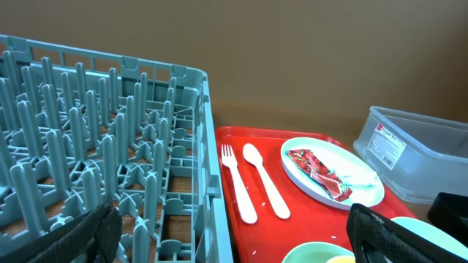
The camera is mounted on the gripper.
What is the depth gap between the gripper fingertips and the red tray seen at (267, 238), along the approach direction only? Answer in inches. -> 5.1
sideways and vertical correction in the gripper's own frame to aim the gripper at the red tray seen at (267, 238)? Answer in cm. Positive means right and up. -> (4.1, -17.1)
